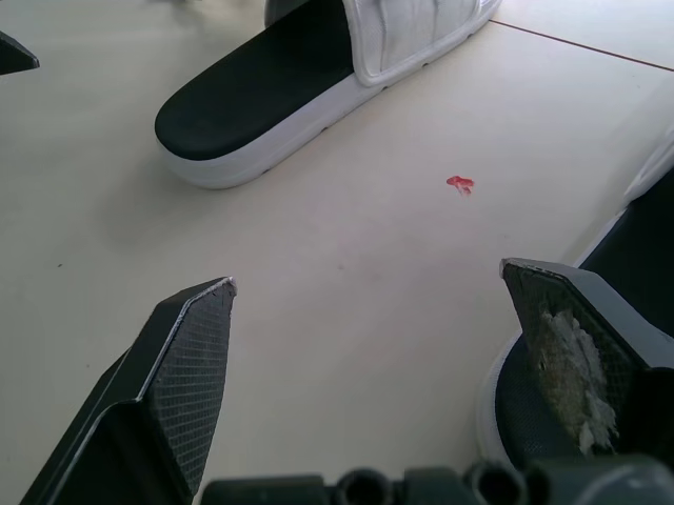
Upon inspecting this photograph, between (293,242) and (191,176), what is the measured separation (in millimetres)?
73

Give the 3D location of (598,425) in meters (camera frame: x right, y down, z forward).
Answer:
(0.042, 0.028, 0.066)

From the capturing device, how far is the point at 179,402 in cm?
6.7

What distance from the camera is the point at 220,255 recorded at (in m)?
0.20

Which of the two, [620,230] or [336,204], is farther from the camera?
[336,204]

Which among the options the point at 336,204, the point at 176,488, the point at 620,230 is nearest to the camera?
the point at 176,488

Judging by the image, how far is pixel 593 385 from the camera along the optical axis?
6.6cm

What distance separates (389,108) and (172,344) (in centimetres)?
21.1

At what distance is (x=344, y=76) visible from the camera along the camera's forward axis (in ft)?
0.75

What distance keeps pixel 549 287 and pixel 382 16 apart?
194mm

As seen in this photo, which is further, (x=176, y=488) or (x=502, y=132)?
(x=502, y=132)

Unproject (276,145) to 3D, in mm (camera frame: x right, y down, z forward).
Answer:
(-33, -60, 227)

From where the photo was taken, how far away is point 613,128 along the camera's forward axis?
0.20m

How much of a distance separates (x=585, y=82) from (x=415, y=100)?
3.69 inches

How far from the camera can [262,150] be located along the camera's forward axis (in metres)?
0.22

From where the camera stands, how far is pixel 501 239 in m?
0.18

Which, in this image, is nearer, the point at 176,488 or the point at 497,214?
the point at 176,488

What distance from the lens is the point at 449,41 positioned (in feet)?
0.83

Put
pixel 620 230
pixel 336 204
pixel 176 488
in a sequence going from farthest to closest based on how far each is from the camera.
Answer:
1. pixel 336 204
2. pixel 620 230
3. pixel 176 488

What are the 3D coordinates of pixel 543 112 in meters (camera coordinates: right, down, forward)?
(0.112, -0.077, 0.219)

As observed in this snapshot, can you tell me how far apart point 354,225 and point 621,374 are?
0.14 meters

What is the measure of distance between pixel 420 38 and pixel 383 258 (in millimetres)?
144

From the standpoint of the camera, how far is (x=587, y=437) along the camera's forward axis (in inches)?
2.68
